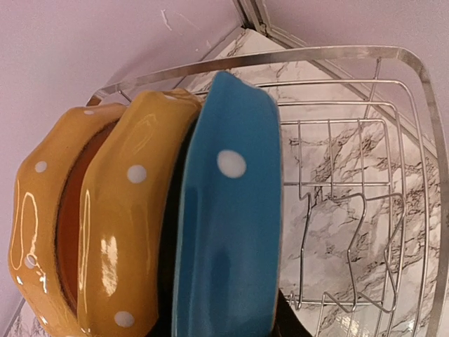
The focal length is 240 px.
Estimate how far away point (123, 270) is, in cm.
6.6
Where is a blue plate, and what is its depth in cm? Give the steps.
Position in the image: (231, 211)
Edges: (179, 202), (281, 209)
Apparent size = sqrt((281 - 179)^2 + (209 - 202)^2) = 102 px
Physical size: about 2.7 cm
Depth = focal length * physical size / apparent size = 240 * 2.7 / 102 = 6.4 cm
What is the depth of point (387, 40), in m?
0.175
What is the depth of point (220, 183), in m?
0.060
